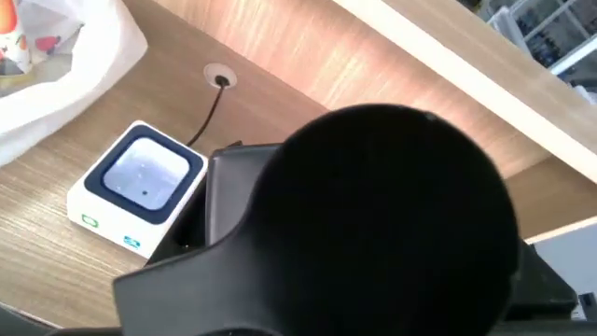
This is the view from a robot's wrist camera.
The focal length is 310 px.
<question>is the surface at (138,210) behind the surface at (174,156) depth-wise</question>
<answer>no</answer>
<question>the surface at (194,166) further from lens than the surface at (270,136)</question>
<answer>no</answer>
<question>Report the depth value at the surface at (19,150).</question>
<answer>320 millimetres</answer>
<question>Could you estimate how far the surface at (184,186) is from the camera?</question>
<answer>366 millimetres</answer>
<question>From where this photo was taken, how far away is the surface at (197,148)?</question>
<answer>411 millimetres</answer>
